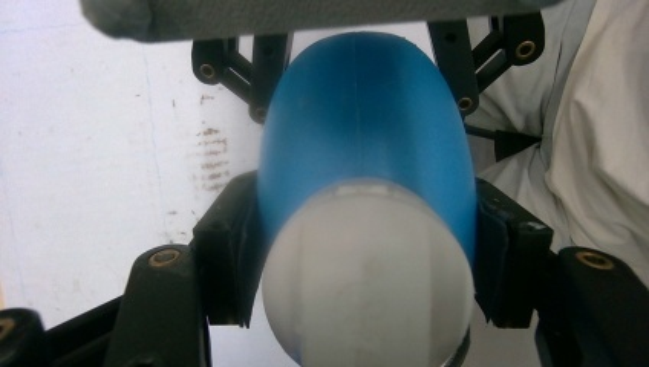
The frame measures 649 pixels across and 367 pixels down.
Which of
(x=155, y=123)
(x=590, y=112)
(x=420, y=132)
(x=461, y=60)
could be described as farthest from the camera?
(x=590, y=112)

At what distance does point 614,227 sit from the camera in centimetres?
37.6

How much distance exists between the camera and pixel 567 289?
64 mm

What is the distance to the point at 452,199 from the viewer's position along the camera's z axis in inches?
2.86

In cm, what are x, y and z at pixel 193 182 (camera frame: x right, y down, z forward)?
(-13.6, -0.1, 34.4)

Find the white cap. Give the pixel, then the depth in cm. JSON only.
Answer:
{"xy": [366, 276], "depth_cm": 5.5}

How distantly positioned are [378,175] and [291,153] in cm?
2.0

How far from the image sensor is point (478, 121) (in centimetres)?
49.8

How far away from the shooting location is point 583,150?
380mm

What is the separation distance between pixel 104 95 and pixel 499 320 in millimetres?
398

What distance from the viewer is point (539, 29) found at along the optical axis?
0.309 feet

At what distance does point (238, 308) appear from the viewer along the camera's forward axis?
7.6 cm

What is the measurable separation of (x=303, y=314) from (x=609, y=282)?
2.26 inches

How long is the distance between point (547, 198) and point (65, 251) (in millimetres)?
583

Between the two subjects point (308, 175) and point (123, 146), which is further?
point (123, 146)

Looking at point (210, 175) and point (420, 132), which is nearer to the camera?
point (420, 132)

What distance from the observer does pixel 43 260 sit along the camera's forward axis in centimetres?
37.0

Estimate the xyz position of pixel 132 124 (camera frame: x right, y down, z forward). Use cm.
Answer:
(-20.0, -6.2, 34.3)
